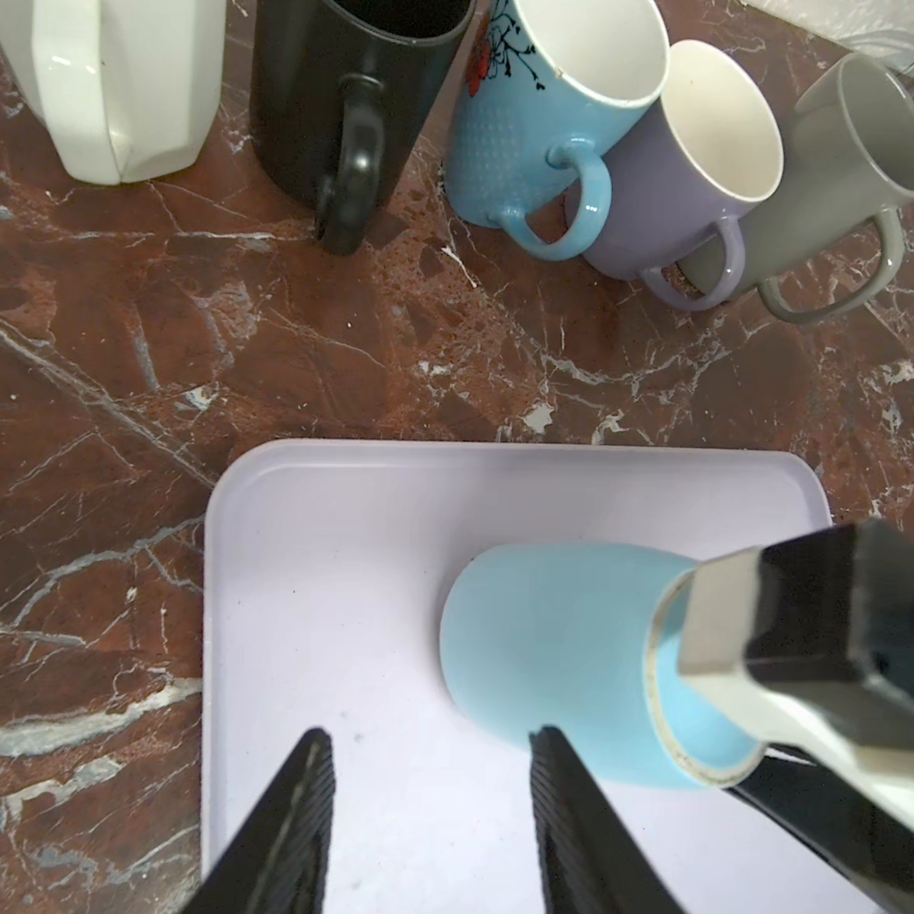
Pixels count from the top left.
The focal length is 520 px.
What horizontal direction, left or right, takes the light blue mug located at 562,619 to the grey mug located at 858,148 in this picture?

Right

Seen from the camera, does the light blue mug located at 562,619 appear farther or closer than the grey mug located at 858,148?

Closer

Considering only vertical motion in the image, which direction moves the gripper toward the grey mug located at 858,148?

Up

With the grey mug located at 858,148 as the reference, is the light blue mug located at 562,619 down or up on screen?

Down

